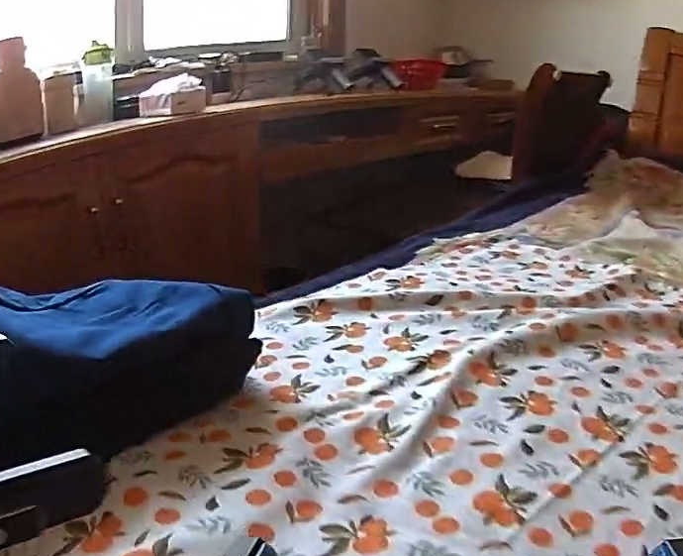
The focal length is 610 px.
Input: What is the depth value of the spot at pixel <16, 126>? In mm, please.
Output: Approximately 1164 mm
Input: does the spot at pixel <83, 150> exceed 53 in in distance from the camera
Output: No
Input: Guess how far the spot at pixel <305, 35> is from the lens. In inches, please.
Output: Approximately 77.6 in
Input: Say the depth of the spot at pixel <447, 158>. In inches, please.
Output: Approximately 74.8 in
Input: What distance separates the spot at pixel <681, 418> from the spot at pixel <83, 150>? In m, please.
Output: Approximately 1.039 m
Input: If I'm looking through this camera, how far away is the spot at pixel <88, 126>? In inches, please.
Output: Approximately 50.6 in
